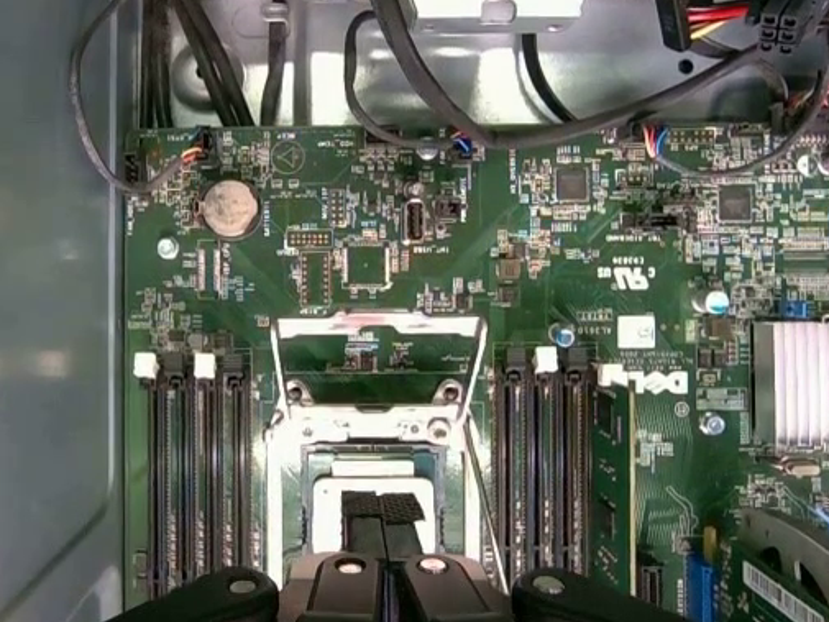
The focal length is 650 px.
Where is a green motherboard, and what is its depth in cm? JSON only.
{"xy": [567, 297], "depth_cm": 23.2}
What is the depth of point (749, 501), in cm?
22.8
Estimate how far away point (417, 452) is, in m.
0.228
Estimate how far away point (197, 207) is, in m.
0.237
